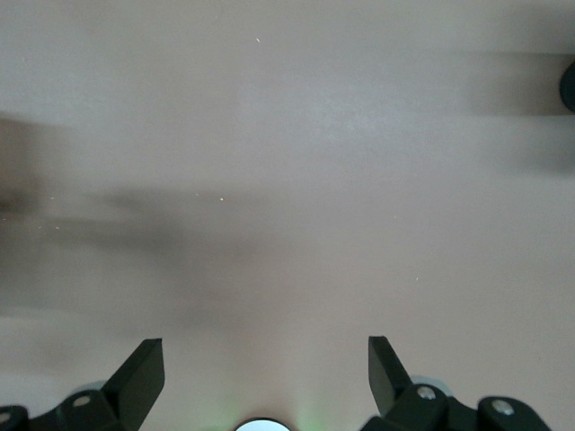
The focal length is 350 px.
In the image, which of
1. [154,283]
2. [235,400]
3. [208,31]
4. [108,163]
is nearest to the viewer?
[208,31]

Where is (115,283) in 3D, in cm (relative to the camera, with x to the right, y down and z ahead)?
(-33.3, 12.7, 66.1)

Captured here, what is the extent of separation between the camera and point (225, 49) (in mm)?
575

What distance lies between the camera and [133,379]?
0.119 meters

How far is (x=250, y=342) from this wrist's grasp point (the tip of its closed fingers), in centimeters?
55.8

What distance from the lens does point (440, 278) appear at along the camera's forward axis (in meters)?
0.653

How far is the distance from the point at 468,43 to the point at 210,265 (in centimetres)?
58.9

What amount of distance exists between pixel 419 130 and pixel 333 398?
549 millimetres

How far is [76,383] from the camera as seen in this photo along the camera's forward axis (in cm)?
70.7

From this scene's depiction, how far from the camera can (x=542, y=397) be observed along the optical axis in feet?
2.310

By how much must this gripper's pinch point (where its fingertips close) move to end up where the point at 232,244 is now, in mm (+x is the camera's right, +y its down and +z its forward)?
(-95, -8, 480)

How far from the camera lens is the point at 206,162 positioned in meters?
0.614

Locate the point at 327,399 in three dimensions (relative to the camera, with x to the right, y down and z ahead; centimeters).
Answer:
(7.7, 37.4, 70.9)

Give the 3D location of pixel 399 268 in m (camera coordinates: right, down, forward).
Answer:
(0.205, 0.097, 0.650)

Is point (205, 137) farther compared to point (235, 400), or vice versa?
point (235, 400)

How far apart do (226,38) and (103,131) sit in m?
0.267

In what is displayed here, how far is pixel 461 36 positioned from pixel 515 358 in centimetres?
61.6

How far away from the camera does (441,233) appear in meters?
0.635

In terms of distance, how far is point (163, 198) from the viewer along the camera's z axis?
0.627 metres

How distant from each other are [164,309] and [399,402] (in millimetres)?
641

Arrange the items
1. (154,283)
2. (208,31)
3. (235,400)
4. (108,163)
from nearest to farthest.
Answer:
(208,31) < (108,163) < (154,283) < (235,400)

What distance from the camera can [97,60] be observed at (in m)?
0.580

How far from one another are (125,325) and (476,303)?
2.244ft

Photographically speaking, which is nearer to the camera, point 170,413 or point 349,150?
point 349,150

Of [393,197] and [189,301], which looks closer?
[393,197]

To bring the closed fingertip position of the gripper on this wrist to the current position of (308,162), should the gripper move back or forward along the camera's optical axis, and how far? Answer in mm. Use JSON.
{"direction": "forward", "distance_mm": 448}

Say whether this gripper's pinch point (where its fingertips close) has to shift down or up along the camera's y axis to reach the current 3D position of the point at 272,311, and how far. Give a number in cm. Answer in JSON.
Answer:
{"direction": "down", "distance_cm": 12.2}
